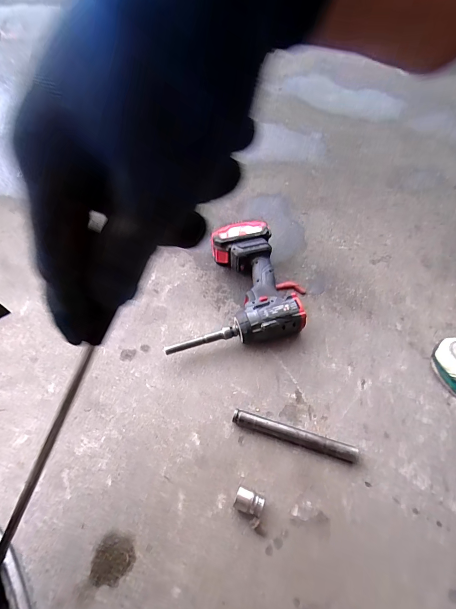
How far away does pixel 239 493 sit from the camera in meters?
0.42

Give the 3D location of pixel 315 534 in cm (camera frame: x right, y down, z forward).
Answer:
(11.4, 29.9, 41.2)

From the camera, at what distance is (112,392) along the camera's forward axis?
0.52m

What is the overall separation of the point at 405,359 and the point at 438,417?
0.324 feet

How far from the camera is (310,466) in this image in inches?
17.90

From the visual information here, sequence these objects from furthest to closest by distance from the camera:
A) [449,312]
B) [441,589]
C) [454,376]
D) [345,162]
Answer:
[345,162] → [449,312] → [454,376] → [441,589]

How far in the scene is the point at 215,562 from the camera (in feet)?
1.30

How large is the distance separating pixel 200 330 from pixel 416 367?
14.85 inches

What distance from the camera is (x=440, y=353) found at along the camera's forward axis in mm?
507

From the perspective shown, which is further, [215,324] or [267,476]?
[215,324]

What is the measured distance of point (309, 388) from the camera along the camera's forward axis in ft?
1.72

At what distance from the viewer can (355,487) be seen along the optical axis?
438 millimetres

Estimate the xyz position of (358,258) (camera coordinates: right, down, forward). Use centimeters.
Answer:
(27.6, -9.8, 66.9)

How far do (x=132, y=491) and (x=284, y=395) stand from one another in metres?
0.26

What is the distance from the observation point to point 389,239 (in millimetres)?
691

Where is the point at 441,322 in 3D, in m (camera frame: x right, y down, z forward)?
(0.391, 0.033, 0.578)

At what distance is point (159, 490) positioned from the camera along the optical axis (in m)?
0.44

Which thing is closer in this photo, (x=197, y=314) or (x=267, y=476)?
(x=267, y=476)

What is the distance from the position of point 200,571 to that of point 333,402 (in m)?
0.29

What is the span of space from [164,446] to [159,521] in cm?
9.4

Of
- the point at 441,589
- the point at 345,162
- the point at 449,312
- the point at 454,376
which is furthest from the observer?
the point at 345,162

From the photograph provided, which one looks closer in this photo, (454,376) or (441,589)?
(441,589)

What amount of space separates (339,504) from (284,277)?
0.40 meters
